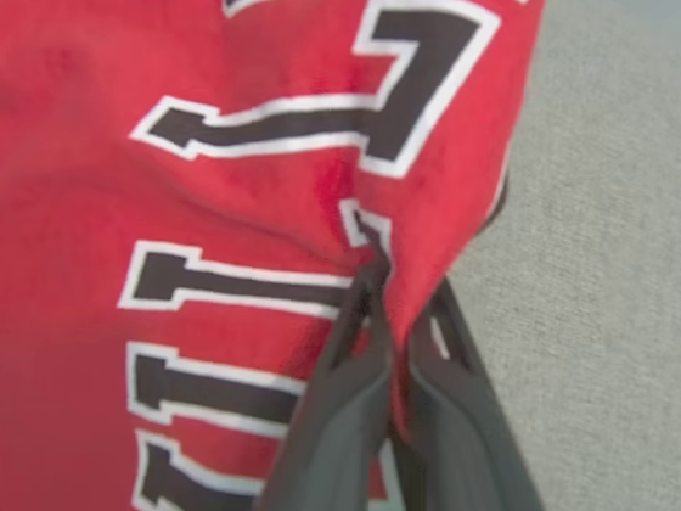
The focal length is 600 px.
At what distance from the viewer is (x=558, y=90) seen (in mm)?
258

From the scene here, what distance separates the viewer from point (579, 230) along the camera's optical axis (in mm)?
237

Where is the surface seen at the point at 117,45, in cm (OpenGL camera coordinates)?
(-4.3, 4.1, -11.9)

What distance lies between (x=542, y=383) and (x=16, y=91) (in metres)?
0.183

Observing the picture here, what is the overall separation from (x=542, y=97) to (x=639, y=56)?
82 millimetres

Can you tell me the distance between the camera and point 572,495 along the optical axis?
205mm

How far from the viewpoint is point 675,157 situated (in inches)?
10.73

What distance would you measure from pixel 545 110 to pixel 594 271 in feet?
0.242

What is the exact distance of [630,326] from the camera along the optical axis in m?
0.233

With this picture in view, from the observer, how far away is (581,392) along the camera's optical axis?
0.217m

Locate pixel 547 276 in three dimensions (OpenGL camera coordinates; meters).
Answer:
(0.081, -0.008, -0.226)

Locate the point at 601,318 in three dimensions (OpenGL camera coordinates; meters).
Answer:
(0.104, -0.025, -0.229)

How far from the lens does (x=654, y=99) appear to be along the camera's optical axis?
0.281 meters

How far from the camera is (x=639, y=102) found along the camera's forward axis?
27.6 cm

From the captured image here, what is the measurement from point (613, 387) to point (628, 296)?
40mm

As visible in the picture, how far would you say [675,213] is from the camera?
0.854 feet
